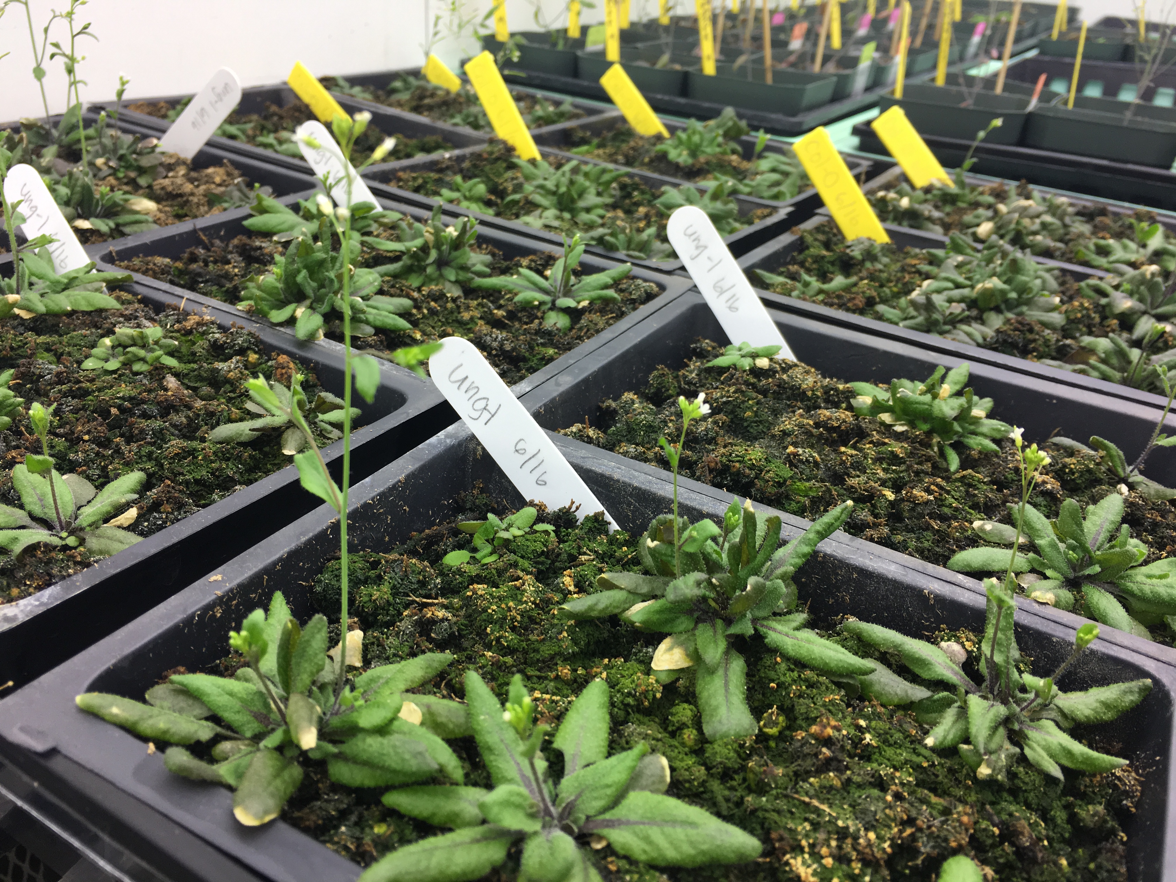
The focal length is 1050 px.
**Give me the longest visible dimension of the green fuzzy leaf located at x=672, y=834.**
3.0 cm

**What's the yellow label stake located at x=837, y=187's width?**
1.4 cm

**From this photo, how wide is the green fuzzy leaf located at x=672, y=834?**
1.1 cm

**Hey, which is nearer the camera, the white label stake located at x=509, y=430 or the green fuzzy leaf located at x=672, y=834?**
The green fuzzy leaf

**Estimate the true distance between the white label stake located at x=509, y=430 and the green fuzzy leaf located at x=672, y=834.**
9.7 cm

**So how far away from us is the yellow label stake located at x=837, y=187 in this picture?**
37.7 cm

